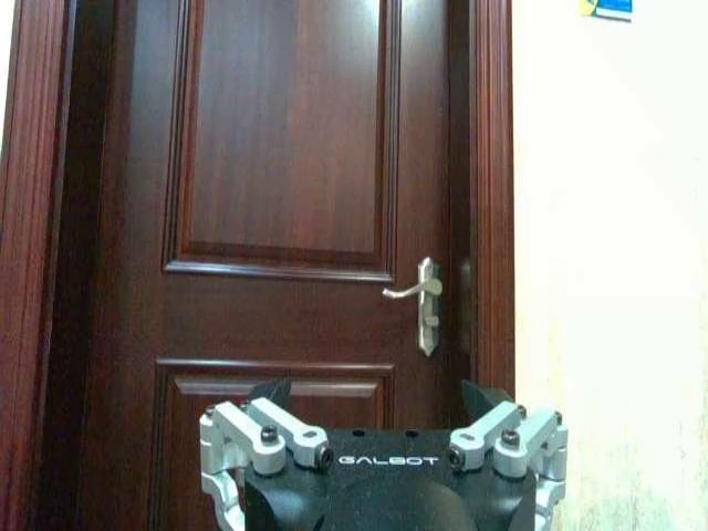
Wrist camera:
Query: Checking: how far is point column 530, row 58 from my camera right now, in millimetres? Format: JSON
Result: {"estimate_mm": 723}
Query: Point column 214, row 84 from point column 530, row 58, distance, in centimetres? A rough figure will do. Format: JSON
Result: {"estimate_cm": 64}
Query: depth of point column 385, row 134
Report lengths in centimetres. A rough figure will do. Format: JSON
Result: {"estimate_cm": 78}
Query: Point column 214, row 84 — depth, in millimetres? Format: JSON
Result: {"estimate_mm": 743}
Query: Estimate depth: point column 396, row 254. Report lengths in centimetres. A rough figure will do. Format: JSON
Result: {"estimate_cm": 77}
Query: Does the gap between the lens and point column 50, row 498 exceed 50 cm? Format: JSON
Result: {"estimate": true}
